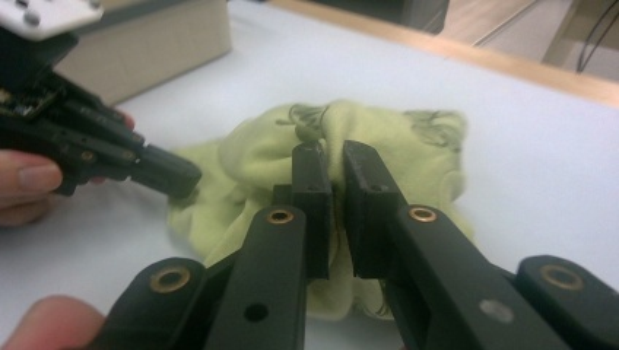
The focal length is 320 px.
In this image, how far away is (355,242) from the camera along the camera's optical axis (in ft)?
0.284

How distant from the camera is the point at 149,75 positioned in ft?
1.127

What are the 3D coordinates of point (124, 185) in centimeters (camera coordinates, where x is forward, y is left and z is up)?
(25.2, 14.7, -0.9)

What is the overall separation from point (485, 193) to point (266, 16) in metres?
0.431

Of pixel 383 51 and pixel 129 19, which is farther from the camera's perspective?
pixel 383 51

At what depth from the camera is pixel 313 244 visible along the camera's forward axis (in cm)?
8.4

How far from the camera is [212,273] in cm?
6.6

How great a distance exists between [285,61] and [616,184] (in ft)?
1.100

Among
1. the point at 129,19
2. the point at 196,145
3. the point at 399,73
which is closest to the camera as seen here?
the point at 196,145

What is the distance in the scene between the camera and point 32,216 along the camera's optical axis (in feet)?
0.690

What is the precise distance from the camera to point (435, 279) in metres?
0.056

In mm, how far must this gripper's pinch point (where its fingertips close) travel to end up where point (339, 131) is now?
26

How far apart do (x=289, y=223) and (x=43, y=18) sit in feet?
0.548

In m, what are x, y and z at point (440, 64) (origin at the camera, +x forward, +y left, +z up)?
(0.374, -0.155, 0.130)

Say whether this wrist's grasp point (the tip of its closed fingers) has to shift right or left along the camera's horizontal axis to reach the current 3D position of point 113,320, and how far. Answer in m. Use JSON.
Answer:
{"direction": "left", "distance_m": 0.041}

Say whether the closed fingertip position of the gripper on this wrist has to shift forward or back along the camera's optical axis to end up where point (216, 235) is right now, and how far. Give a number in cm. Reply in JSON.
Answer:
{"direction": "forward", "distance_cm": 7.5}

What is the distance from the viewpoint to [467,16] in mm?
2285

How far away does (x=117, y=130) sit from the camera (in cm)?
19.6

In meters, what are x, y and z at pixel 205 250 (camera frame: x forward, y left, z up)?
(0.185, 0.061, -0.044)

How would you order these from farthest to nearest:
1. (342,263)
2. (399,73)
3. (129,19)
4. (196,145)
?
(399,73), (129,19), (196,145), (342,263)

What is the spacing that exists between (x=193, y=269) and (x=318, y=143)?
2.69 inches

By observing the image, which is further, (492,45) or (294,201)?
(492,45)

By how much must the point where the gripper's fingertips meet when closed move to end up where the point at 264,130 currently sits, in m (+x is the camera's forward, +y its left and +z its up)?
(0.035, 0.029, 0.027)

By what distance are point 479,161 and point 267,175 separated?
7.74 inches

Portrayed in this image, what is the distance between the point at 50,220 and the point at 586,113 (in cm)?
46.6

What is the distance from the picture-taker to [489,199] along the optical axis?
22.6cm
